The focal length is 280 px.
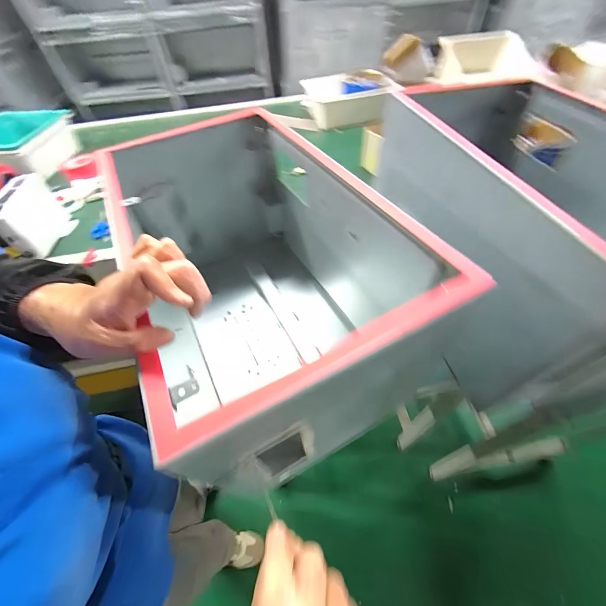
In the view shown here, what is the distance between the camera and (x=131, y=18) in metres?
1.30

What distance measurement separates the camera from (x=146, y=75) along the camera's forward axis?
1555mm

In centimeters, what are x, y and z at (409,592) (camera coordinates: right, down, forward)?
(30.5, 83.2, 81.3)

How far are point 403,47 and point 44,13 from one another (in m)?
1.60

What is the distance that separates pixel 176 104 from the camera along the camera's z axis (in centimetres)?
154.9

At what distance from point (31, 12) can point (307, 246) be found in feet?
6.00

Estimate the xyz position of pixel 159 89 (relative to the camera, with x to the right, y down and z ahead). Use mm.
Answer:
(-786, -1170, 1549)

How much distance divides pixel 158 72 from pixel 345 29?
3.374 feet

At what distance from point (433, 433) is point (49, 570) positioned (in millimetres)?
1195

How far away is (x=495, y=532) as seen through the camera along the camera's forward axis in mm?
876

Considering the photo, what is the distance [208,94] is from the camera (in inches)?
62.12

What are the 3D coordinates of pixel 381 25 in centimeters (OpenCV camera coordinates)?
(39.2, -138.7, 141.3)

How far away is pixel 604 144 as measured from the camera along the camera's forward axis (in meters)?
0.46

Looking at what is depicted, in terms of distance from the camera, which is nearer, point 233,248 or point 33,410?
point 33,410

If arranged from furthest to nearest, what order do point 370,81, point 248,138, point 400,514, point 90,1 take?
point 90,1
point 370,81
point 400,514
point 248,138

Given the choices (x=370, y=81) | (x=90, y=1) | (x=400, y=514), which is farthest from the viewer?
(x=90, y=1)

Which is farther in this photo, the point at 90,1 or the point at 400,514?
the point at 90,1

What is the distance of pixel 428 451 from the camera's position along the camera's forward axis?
3.566 ft

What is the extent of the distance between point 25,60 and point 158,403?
2130 mm

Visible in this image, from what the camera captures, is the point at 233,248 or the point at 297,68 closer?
the point at 233,248

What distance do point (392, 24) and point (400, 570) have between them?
225.3 centimetres

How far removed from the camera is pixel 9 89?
1.44 meters

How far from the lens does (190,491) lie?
94.5 centimetres
